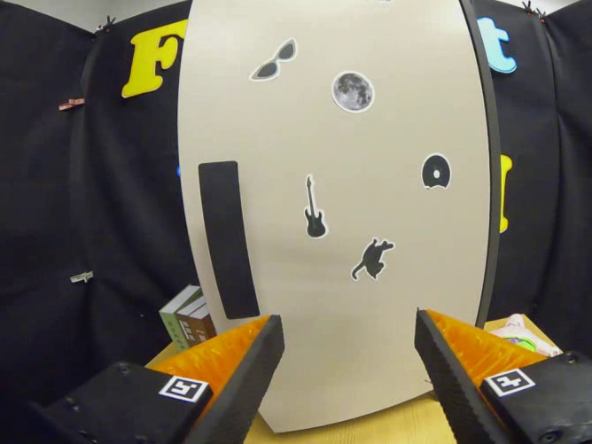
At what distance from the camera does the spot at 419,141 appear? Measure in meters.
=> Roughly 0.255 m from the viewpoint.
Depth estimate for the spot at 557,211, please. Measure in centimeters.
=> 72.1 cm.
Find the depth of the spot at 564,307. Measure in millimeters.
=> Its depth is about 693 mm.
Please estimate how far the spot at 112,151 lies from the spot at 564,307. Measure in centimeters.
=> I'd say 168.2 cm.
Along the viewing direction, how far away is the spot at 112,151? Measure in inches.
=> The spot at 112,151 sits about 29.8 in away.
